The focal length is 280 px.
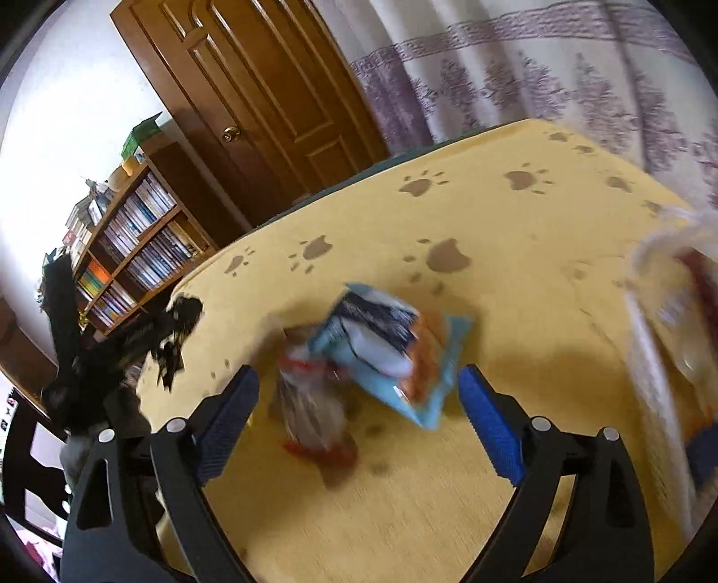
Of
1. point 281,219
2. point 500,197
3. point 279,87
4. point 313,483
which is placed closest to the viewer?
point 313,483

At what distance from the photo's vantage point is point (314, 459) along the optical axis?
166 mm

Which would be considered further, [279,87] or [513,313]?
[279,87]

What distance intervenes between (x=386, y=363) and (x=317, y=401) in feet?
0.156

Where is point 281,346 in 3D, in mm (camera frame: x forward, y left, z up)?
(233, 66, -46)

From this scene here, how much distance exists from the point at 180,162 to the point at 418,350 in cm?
130.1

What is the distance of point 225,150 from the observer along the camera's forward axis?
1.024 metres

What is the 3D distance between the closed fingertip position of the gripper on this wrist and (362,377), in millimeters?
40

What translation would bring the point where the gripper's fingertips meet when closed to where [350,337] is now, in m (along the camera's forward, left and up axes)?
(0.037, 0.005, 0.011)

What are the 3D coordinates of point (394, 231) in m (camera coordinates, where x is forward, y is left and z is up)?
(0.287, -0.041, 0.067)

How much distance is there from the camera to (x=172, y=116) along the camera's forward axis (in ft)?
2.813

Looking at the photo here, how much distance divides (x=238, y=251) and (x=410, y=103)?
599 millimetres

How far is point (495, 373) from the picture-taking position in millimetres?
152

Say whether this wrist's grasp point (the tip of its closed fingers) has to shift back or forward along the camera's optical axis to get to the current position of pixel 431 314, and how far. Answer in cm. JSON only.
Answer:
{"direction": "forward", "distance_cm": 3.9}

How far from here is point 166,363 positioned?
0.648 ft

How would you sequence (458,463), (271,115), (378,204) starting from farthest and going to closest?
(271,115) → (378,204) → (458,463)

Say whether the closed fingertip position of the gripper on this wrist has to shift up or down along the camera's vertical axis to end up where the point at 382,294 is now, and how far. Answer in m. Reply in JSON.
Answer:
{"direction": "up", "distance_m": 0.036}

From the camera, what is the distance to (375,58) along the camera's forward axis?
547mm

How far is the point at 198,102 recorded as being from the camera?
84.1cm

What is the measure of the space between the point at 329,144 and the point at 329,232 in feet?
2.996

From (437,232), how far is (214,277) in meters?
0.375

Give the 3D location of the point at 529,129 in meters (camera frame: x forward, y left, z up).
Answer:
(0.307, -0.269, 0.255)

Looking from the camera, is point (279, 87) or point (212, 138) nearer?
point (279, 87)

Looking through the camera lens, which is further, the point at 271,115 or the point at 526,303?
the point at 271,115

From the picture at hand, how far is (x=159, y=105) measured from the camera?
798 millimetres

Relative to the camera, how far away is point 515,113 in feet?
1.232

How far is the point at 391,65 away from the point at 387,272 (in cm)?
66.0
